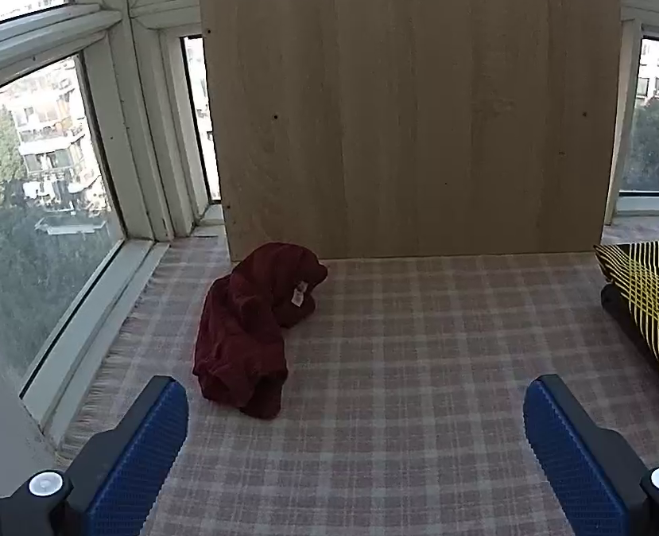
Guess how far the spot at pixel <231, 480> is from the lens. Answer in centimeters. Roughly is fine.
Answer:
42
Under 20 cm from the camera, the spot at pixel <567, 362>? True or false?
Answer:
False.
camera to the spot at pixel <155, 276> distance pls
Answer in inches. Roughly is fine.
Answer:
28
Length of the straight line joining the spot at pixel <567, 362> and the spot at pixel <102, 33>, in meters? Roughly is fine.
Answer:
0.72
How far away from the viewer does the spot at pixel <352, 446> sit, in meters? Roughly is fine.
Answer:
0.44
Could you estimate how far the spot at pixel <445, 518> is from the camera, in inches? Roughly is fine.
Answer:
15
